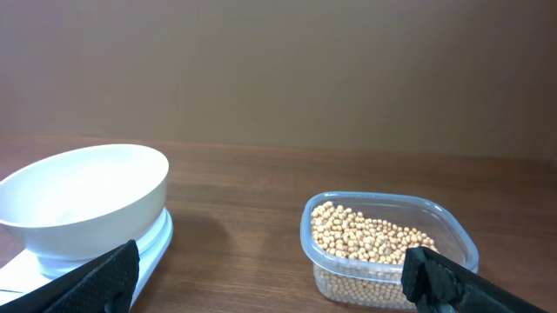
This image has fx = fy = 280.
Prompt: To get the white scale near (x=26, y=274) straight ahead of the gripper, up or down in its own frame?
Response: Shift down.

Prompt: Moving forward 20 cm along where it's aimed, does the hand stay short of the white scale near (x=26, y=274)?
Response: no

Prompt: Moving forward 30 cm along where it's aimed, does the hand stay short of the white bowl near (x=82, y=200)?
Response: no

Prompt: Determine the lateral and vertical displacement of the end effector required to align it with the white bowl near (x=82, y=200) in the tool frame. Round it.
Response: It's 25 cm to the left and 13 cm down in the gripper's frame.

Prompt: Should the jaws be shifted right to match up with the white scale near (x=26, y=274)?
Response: no

